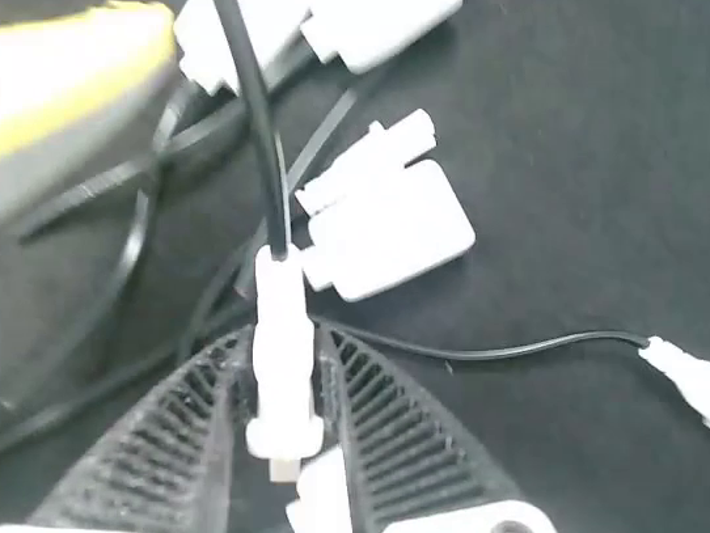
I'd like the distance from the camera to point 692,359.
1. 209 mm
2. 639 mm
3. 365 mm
1
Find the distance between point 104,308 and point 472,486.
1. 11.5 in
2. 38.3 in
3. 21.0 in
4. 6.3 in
4
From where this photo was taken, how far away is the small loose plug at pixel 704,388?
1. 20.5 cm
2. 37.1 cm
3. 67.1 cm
1
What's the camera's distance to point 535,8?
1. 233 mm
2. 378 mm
1
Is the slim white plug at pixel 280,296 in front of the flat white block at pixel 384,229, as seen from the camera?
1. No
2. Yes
2
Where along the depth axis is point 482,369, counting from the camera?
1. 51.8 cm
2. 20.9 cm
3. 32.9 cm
2
